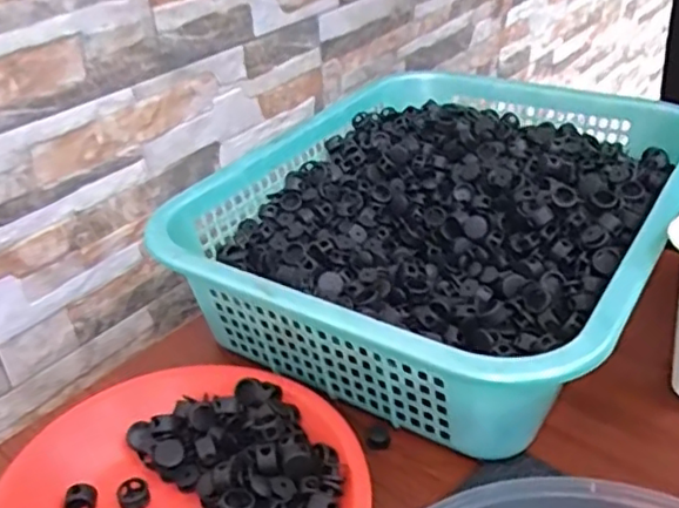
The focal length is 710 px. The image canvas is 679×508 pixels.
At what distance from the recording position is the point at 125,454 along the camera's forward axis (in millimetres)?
424

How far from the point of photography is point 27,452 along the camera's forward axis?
0.395 metres

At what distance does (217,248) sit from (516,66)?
73.4 centimetres

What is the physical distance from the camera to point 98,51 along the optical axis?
1.697 ft

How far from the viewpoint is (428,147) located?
0.597 metres

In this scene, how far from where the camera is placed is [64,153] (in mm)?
523

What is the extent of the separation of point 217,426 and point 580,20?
1.076m

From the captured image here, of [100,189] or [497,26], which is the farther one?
[497,26]

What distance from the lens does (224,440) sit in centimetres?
40.6

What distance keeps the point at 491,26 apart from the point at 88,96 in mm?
642

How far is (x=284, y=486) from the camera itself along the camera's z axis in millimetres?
373

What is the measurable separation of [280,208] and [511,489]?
27.7 centimetres

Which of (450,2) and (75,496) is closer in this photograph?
(75,496)

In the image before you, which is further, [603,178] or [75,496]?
[603,178]

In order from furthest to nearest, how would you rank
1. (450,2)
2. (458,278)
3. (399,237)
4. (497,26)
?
(497,26) → (450,2) → (399,237) → (458,278)

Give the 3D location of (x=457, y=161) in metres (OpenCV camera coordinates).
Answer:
(0.097, -0.076, 0.579)

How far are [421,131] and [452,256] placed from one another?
0.159 m

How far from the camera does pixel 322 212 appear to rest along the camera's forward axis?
53.7cm

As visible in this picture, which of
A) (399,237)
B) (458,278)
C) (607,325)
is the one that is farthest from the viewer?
(399,237)

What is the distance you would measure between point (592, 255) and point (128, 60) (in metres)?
0.371

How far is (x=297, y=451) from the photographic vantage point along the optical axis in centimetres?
38.2

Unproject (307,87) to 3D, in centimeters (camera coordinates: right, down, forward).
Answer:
(-3.3, -17.1, 71.8)

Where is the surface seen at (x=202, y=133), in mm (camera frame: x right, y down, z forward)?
(-123, -109, 629)
